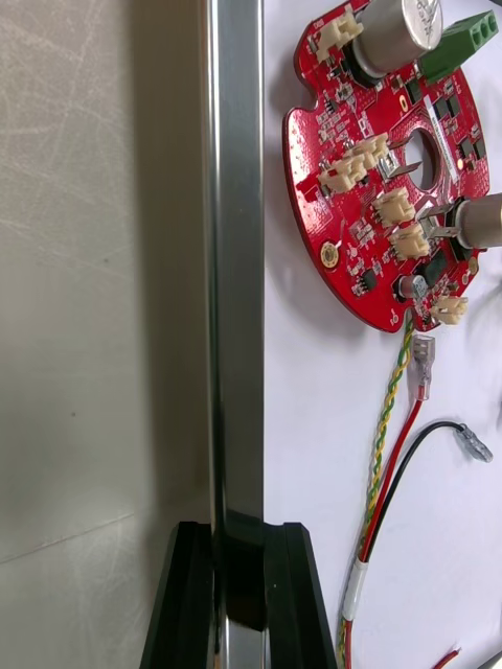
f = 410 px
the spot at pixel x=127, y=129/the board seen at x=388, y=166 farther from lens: The board seen at x=388, y=166.
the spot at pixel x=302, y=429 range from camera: 5.3in.
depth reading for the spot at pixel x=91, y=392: 3.9in.
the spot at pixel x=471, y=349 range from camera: 6.8in.
